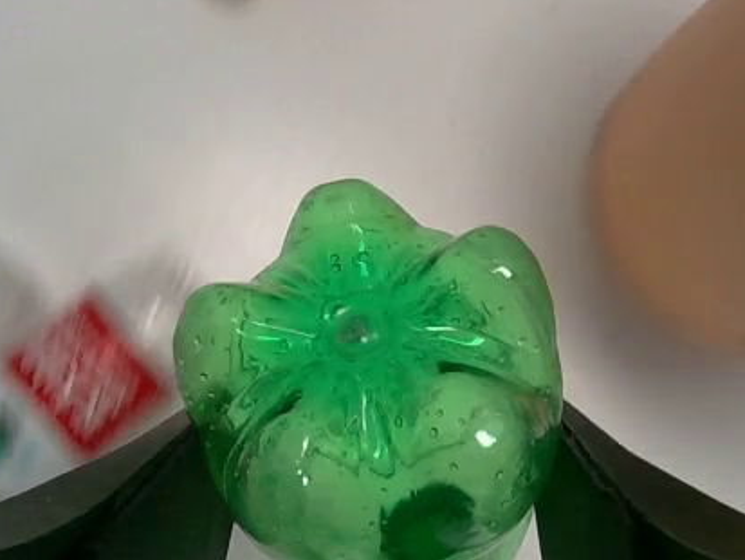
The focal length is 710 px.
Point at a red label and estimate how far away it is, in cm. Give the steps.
Location: (82, 369)
Endpoints: (45, 328), (125, 424)
Apparent size = sqrt((125 - 45)**2 + (424 - 328)**2) = 125 px
Real size ~ 5.4 cm
Depth = focal length * real size / apparent size = 710 * 5.4 / 125 = 30.7 cm
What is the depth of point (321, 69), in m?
0.407
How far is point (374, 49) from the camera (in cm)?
41.6
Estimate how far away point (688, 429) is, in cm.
44.4
